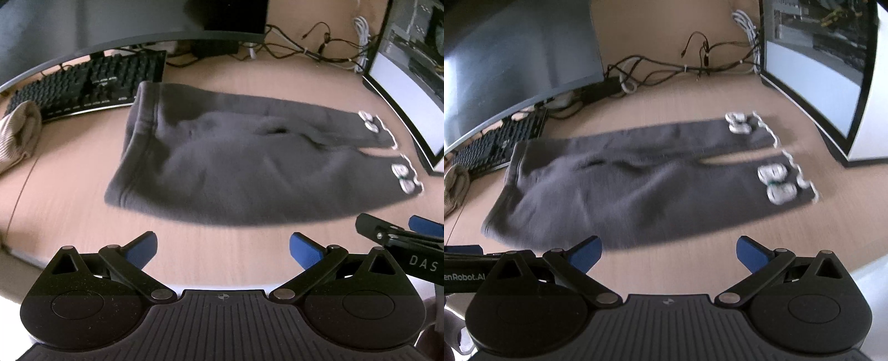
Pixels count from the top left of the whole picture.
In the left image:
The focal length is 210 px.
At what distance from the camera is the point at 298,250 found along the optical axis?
120 mm

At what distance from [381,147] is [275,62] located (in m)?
0.31

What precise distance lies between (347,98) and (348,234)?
0.33m

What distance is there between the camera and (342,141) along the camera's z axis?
0.872 ft

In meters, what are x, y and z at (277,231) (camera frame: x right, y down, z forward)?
(0.054, 0.047, 0.199)

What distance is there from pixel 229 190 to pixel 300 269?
107mm

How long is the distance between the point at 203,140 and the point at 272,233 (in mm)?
132

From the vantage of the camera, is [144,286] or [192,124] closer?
[144,286]

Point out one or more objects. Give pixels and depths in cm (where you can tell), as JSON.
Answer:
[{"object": "beige knit garment", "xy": [17, 133]}, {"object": "curved monitor", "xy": [110, 25], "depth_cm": 23.9}, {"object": "black keyboard", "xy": [91, 83], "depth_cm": 28.6}]

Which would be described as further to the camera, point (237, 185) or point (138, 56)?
point (138, 56)

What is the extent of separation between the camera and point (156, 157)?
22.9cm

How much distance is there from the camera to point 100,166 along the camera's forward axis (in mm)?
232

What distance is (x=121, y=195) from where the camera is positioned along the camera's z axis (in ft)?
0.62

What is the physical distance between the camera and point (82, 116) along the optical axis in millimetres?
289

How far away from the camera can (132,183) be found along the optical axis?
19.9 cm

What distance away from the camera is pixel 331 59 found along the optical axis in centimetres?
44.9

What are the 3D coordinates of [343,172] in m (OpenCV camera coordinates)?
(0.154, -0.015, 0.232)

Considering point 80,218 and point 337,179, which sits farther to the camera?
point 337,179
